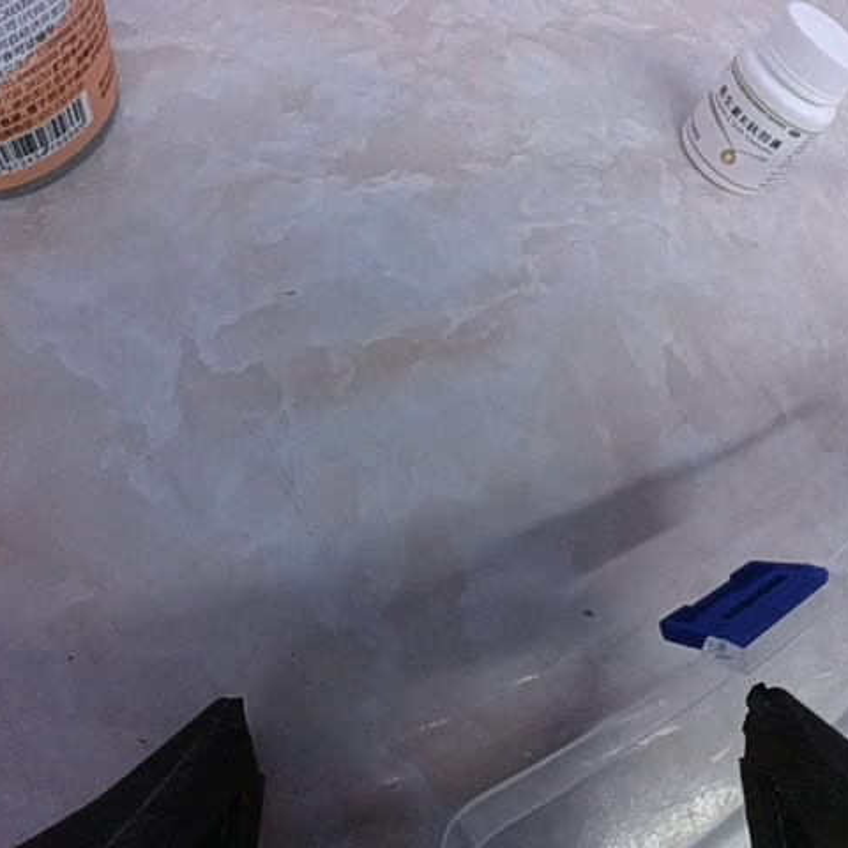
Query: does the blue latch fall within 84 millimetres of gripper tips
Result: yes
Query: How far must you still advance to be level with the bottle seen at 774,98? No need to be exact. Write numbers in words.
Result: one hundred three millimetres
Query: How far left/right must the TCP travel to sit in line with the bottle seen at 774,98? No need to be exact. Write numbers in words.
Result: right seventy-six millimetres
